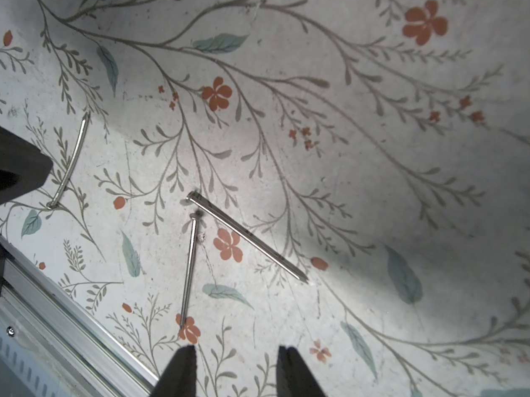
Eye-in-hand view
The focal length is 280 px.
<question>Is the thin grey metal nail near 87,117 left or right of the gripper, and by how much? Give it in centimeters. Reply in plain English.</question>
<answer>9.8 cm left, roughly.</answer>
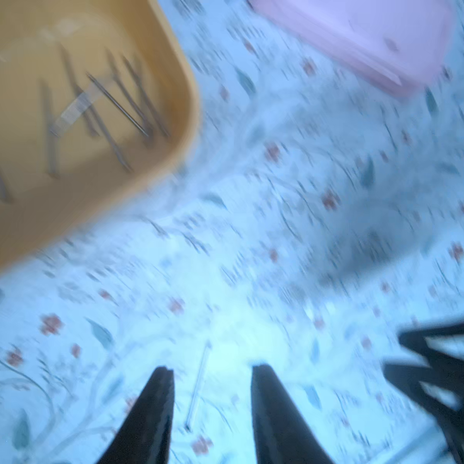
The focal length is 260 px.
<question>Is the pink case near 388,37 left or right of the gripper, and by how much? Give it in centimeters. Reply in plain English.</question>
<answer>16.3 cm right, roughly.</answer>
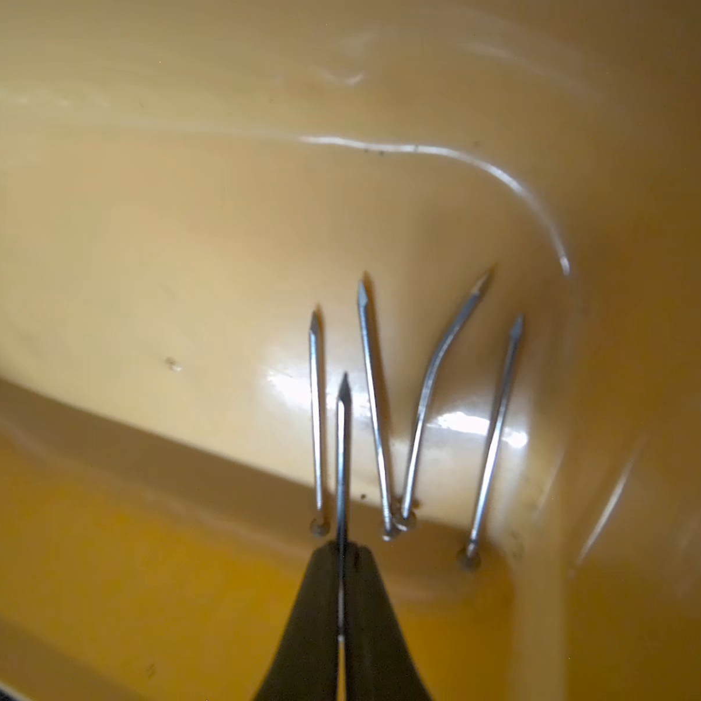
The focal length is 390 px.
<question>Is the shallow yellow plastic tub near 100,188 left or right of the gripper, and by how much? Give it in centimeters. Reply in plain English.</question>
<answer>6.5 cm left, roughly.</answer>
